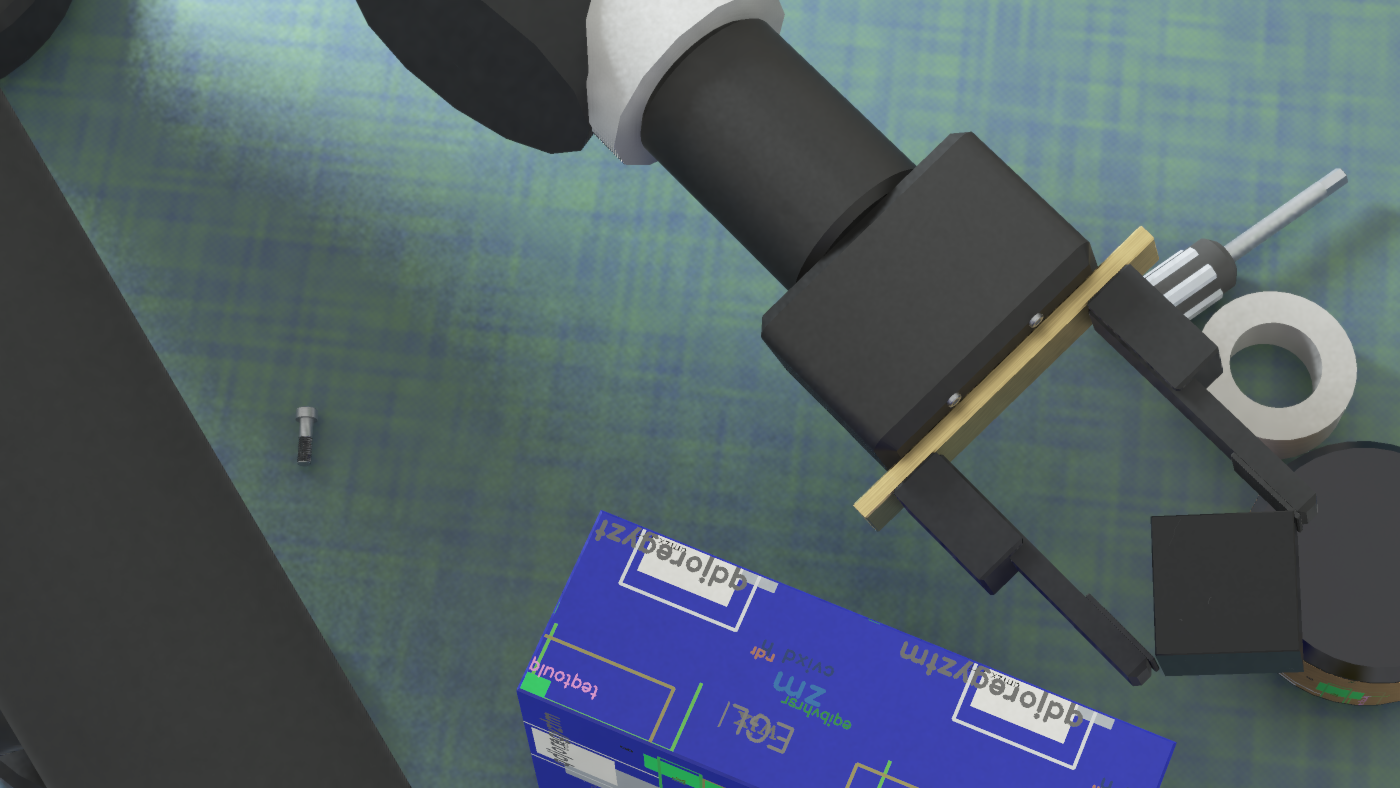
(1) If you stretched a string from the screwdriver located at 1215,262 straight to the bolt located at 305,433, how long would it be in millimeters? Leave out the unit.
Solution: 323
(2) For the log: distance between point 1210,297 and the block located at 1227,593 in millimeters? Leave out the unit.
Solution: 216
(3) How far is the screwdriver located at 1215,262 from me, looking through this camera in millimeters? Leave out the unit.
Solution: 1058
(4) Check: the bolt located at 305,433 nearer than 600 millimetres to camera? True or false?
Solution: False
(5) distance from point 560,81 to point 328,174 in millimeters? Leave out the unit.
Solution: 184
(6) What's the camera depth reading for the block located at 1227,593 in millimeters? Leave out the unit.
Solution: 866
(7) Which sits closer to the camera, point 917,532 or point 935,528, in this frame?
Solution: point 935,528
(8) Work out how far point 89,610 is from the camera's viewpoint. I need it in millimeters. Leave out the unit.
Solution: 608
